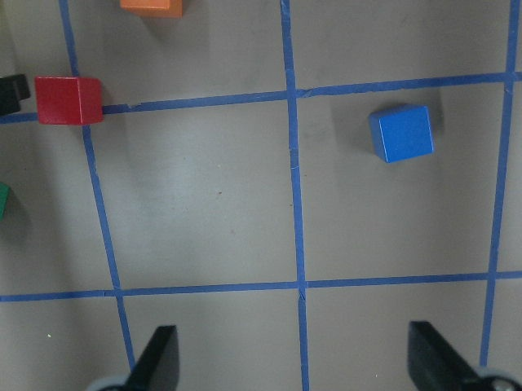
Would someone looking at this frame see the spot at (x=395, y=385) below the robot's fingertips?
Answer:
yes
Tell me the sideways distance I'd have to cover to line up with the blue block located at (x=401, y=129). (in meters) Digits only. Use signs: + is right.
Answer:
0.126
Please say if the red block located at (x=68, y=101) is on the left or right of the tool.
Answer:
left
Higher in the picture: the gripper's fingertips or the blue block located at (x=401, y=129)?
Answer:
the blue block located at (x=401, y=129)
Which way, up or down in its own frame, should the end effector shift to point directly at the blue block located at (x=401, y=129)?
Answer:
up
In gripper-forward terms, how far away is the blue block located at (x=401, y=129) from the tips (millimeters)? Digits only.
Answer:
236
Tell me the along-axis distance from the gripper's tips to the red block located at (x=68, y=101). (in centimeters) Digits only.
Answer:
24.7
